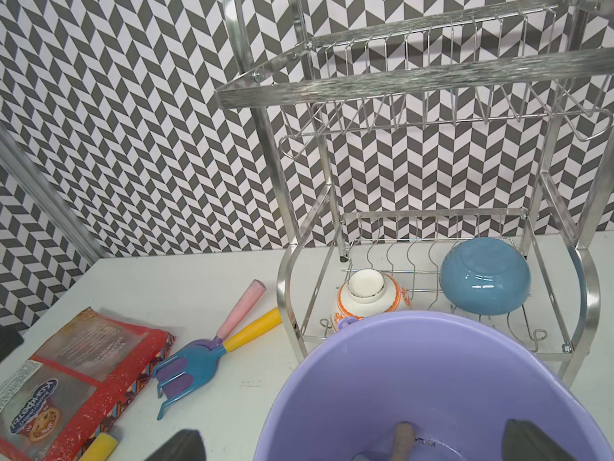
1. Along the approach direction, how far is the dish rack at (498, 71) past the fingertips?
135 mm.
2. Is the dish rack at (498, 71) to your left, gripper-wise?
No.
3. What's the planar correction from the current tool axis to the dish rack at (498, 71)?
Right 90 mm; up 99 mm.
